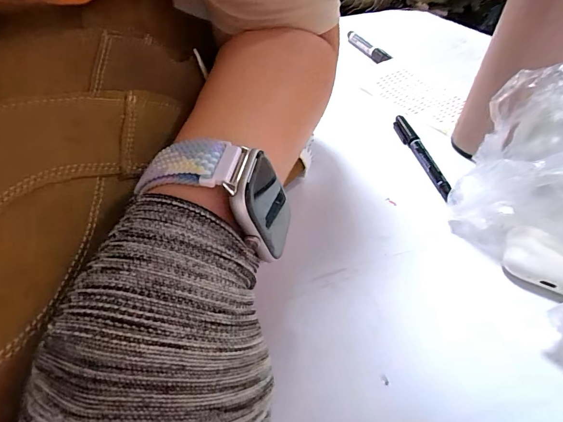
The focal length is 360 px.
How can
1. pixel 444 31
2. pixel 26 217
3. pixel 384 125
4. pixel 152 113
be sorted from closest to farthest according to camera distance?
pixel 26 217, pixel 152 113, pixel 384 125, pixel 444 31

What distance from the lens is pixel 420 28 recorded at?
0.664 m

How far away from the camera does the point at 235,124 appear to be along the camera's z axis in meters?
0.200

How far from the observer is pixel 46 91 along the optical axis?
6.73 inches

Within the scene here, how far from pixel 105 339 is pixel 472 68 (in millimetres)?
584

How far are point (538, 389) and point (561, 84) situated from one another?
17.5cm

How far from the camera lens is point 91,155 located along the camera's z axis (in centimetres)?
16.3

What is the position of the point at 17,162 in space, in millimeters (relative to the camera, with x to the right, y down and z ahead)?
(-114, -21, 147)

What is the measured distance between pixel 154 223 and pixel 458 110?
38.6 centimetres

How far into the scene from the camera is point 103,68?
0.619ft

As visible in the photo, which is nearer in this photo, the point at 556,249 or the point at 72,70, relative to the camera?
the point at 72,70

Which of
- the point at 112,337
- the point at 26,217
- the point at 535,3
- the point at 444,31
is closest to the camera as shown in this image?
the point at 112,337

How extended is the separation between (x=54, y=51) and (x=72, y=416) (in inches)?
6.85

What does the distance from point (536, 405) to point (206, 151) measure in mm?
217

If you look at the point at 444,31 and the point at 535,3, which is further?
the point at 444,31

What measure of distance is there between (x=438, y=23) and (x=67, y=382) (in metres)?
0.742

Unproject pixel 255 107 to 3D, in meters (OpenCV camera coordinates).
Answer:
(-0.015, -0.060, 0.206)

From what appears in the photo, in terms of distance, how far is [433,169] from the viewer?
326mm

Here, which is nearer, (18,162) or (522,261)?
(18,162)

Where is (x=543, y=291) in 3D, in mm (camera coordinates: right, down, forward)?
(171, 53, 249)

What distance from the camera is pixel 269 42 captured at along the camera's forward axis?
239 mm

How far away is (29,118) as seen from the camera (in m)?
0.156

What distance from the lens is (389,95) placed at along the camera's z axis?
0.450 m
